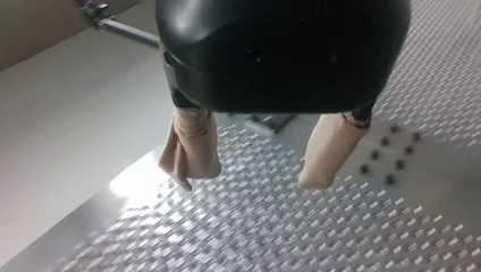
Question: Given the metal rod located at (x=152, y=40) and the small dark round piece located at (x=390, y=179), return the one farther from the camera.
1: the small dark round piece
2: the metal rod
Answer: 2

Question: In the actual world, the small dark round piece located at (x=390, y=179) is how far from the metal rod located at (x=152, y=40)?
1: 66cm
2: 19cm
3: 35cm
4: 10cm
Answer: 1

